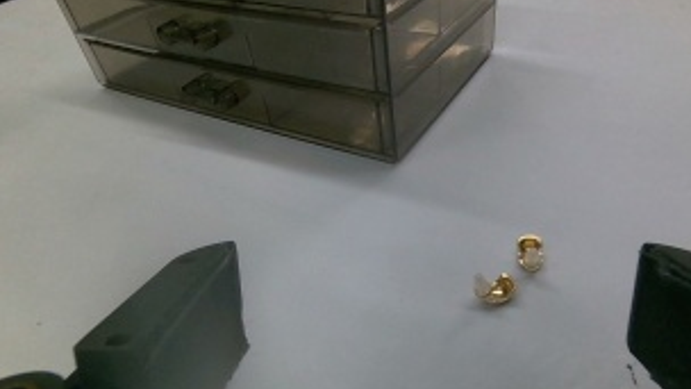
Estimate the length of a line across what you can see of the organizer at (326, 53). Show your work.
Real span ≈ 24.9 cm
Opposite edges: (92, 62), (483, 62)
Span in pixels = 483 - 92 = 391 px
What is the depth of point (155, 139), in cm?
28.1
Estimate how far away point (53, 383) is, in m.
0.061
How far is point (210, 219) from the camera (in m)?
0.228
